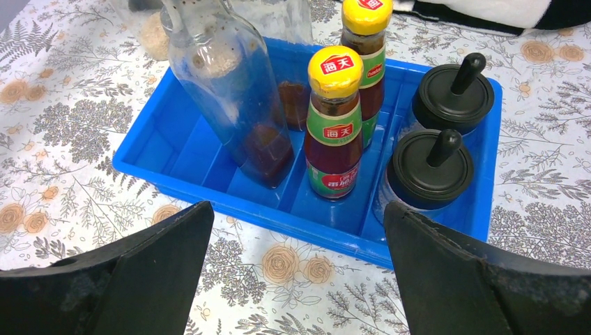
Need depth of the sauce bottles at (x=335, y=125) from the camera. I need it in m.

0.208 m

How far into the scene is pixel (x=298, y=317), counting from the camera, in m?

0.303 m

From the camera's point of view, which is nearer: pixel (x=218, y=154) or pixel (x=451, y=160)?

pixel (x=451, y=160)

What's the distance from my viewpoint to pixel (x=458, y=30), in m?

0.427 m

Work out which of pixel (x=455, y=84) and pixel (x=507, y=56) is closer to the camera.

pixel (x=455, y=84)

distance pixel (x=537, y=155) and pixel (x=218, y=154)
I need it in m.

0.361 m

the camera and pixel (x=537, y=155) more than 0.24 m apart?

yes

